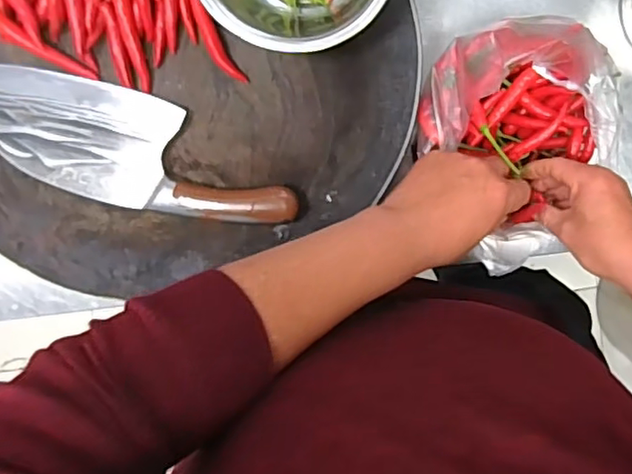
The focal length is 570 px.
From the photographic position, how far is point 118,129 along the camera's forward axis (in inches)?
20.19

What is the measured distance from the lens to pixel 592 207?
0.410 metres

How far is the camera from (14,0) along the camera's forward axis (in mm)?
495

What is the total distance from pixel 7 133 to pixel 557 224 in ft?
1.458

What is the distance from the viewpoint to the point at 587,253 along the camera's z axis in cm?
41.3

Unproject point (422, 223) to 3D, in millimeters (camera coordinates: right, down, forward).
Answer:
(75, -10, 392)

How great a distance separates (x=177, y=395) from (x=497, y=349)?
168mm

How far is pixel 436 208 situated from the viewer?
1.295 ft

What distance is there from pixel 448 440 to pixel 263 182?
0.981 ft

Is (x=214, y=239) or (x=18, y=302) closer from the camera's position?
(x=214, y=239)

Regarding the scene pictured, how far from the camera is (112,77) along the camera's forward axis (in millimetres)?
506

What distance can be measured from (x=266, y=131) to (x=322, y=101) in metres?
0.053

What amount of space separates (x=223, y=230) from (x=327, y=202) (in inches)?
3.50

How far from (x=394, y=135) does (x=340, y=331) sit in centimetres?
20.3

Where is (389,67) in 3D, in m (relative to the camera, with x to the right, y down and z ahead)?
(0.065, -0.147, 0.483)

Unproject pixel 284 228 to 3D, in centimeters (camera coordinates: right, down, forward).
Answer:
(-2.2, -1.0, 51.8)

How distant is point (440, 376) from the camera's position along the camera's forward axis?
0.303 meters

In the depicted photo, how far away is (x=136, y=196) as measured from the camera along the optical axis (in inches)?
20.31

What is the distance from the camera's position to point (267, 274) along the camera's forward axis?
0.342 metres

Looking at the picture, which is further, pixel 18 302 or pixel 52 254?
pixel 18 302
